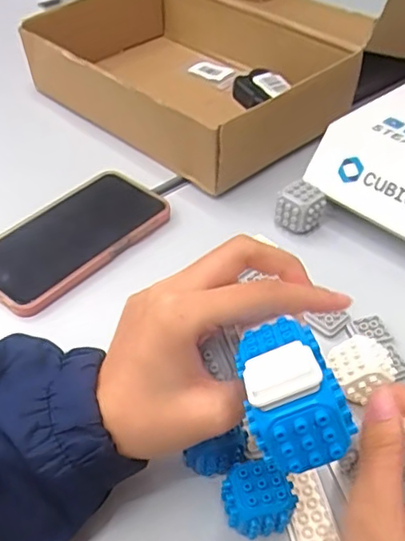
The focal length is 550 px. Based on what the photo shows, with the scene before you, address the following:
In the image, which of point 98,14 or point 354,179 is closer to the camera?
point 354,179

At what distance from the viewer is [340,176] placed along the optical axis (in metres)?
0.475

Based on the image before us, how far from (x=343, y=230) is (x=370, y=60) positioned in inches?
8.65

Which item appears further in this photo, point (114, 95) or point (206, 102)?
point (206, 102)

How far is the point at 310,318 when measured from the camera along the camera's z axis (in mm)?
407

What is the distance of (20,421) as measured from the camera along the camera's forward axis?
0.259 m

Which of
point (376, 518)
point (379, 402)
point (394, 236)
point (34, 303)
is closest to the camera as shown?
point (376, 518)

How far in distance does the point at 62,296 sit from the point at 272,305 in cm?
21.8

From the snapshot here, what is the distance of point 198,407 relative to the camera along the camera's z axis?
24.9 centimetres

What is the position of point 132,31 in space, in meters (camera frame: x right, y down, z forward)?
(-0.088, -0.292, 0.722)

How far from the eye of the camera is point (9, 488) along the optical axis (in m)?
0.257

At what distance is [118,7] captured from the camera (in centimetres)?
69.3

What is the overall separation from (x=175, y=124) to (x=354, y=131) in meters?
0.154

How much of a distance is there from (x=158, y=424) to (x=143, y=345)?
38mm

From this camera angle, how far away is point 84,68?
0.563m

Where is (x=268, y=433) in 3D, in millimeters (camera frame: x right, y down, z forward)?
(24, 60, 195)

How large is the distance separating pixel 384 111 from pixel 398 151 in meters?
0.055

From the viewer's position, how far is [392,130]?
480mm

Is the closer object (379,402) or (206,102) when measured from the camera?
(379,402)

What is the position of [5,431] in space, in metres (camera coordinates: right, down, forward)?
(-0.097, 0.079, 0.259)

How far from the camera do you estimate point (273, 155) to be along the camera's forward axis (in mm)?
549

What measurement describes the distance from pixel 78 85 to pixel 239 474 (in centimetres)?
45.1

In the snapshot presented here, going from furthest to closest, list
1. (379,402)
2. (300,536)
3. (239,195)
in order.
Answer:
(239,195)
(300,536)
(379,402)
